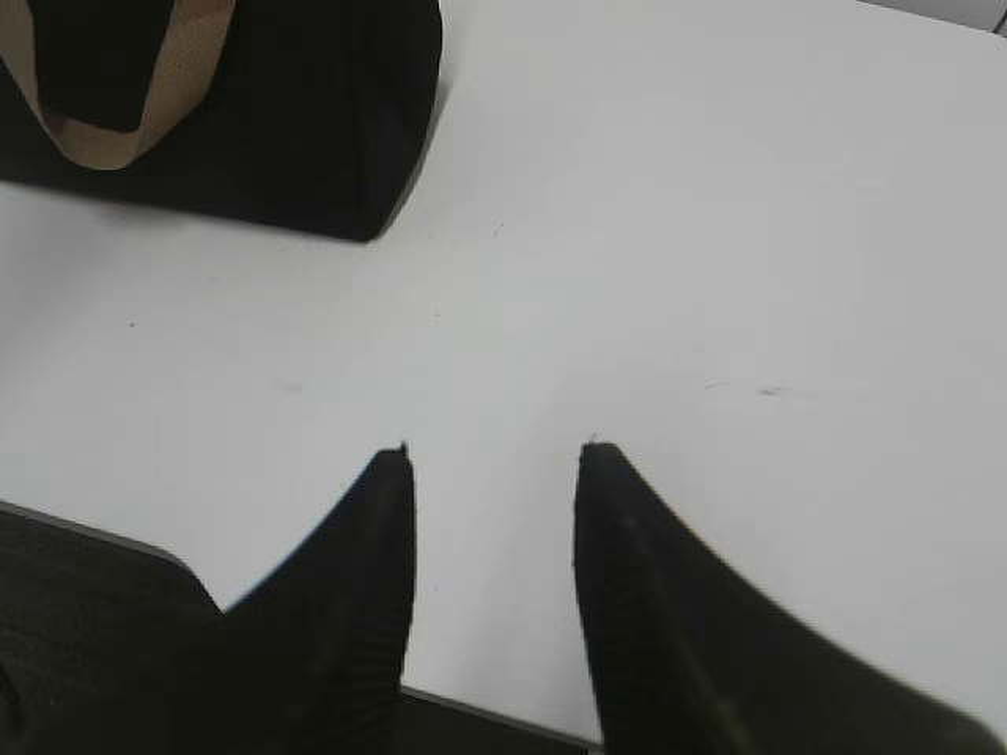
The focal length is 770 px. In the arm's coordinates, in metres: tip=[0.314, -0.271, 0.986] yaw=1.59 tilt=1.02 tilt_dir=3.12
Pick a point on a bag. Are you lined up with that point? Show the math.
Bag: at (260, 110)
Where the gripper would land if it went straight down: (459, 726)
Error right in the image ~ -0.098 m
Error up in the image ~ 0.254 m
Image right, in the arm's axes = (cos(yaw), sin(yaw)) = (cos(1.59), sin(1.59)) = (-0.019, 1.000)
Image up, in the arm's axes = (-sin(yaw), cos(yaw)) = (-1.000, -0.019)
Move = error right * image right + error up * image up = -0.098 * (-0.019, 1.000) + 0.254 * (-1.000, -0.019) = (-0.252, -0.103) m
New position = tip + move = (0.314, -0.271) + (-0.252, -0.103) = (0.062, -0.374) m
Distance to move = sqrt((-0.252)**2 + (-0.103)**2) = 0.272 m
Lined up (within 0.02 m)? 0.272 >= 0.02, so no
